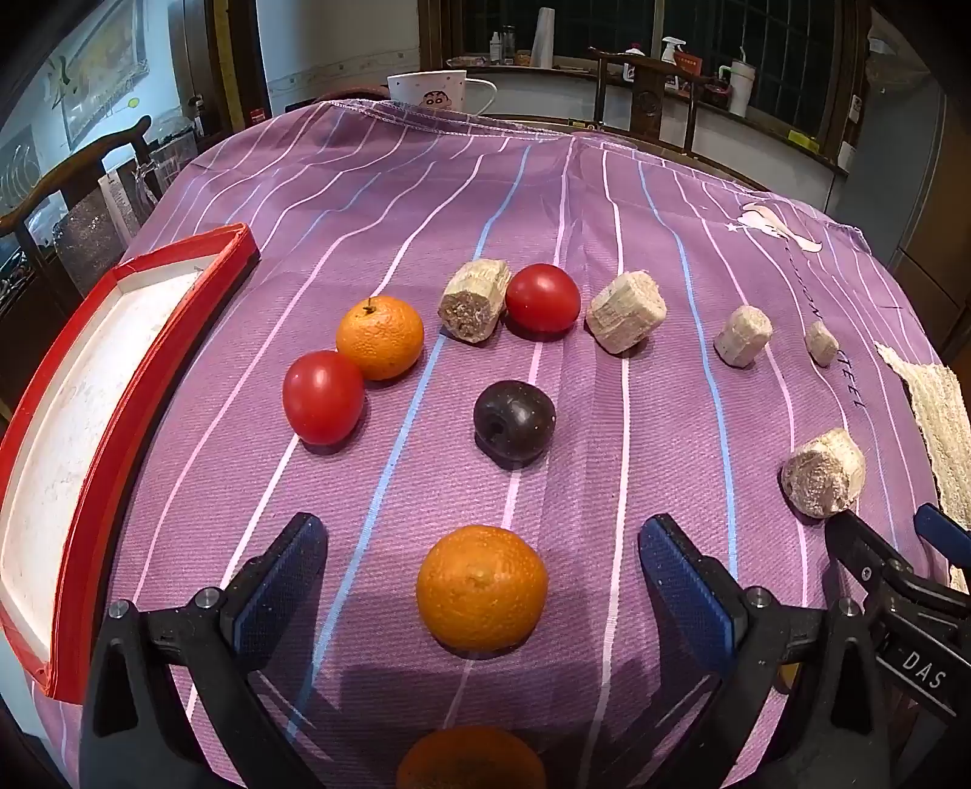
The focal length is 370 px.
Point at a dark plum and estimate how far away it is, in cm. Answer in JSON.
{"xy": [514, 423], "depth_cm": 11.6}
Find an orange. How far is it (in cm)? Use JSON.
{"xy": [481, 587], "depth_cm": 7.8}
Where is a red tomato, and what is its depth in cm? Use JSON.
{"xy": [322, 396], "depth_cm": 11.7}
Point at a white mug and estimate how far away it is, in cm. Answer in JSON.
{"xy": [428, 90], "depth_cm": 32.5}
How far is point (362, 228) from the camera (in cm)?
22.4
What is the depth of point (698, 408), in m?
0.14
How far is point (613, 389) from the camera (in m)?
0.14
